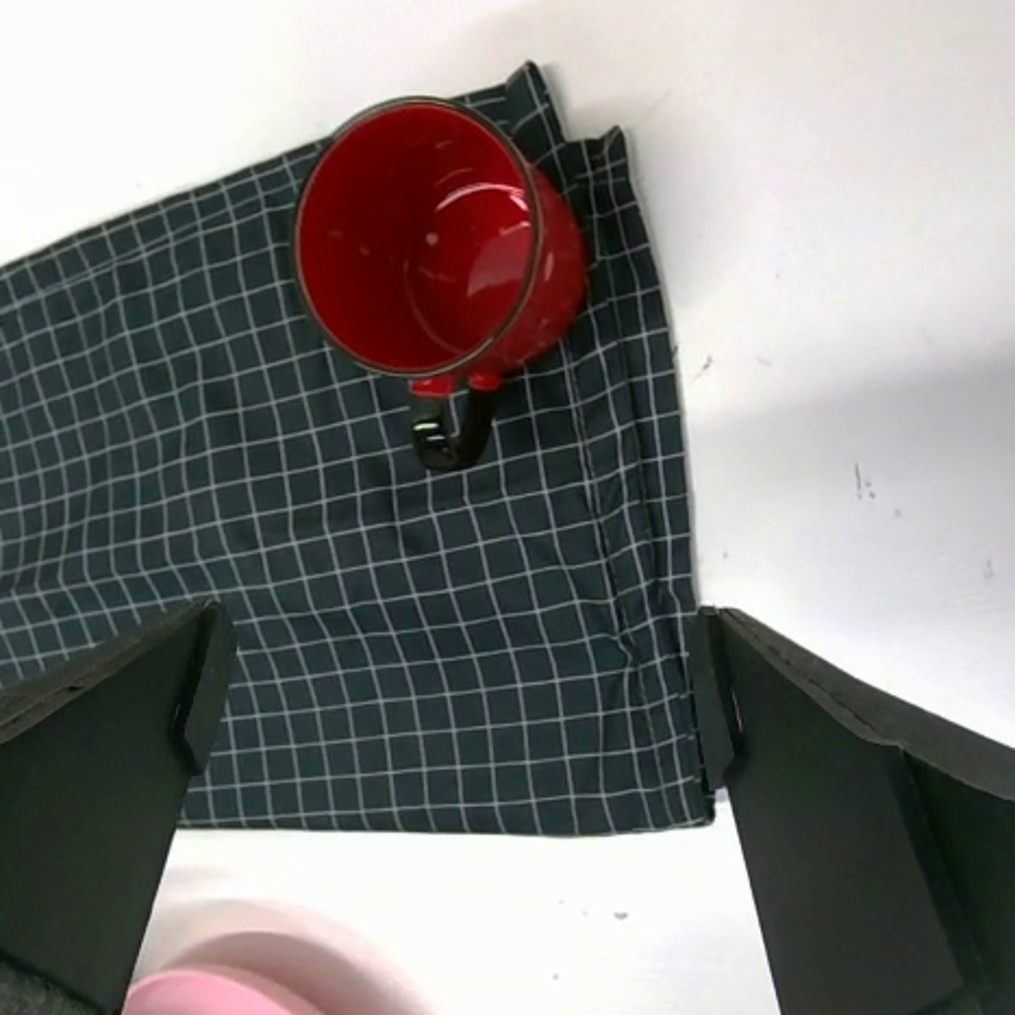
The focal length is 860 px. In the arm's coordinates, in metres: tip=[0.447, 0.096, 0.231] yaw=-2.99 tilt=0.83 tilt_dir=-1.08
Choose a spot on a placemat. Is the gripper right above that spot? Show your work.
Placemat: at (127, 424)
Where the gripper would land: (658, 513)
Offset right in the picture: about -0.257 m
Offset up in the picture: about 0.036 m
Picture right, in the arm's axes = (cos(yaw), sin(yaw)) = (cos(-2.99), sin(-2.99)) = (-0.989, -0.151)
Picture up, in the arm's axes = (-sin(yaw), cos(yaw)) = (0.151, -0.989)
Move = offset right * picture right + offset up * picture up = -0.257 * (-0.989, -0.151) + 0.036 * (0.151, -0.989) = (0.260, 0.003) m
Goal = tip + move = (0.447, 0.096) + (0.260, 0.003) = (0.707, 0.099) m
Length of the move = sqrt(0.260^2 + 0.003^2) = 0.260 m
Lined up (within 0.02 m)? 0.260 >= 0.02, so no
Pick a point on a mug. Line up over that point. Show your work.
Mug: at (440, 266)
Where the gripper would land: (658, 513)
Offset right in the picture: about -0.090 m
Offset up in the picture: about 0.102 m
Picture right, in the arm's axes = (cos(yaw), sin(yaw)) = (cos(-2.99), sin(-2.99)) = (-0.989, -0.151)
Picture up, in the arm's axes = (-sin(yaw), cos(yaw)) = (0.151, -0.989)
Move = offset right * picture right + offset up * picture up = -0.090 * (-0.989, -0.151) + 0.102 * (0.151, -0.989) = (0.104, -0.087) m
Goal = tip + move = (0.447, 0.096) + (0.104, -0.087) = (0.551, 0.009) m
Length of the move = sqrt(0.104^2 + (-0.087)^2) = 0.136 m
Lined up already (within 0.02 m)? 0.136 >= 0.02, so no
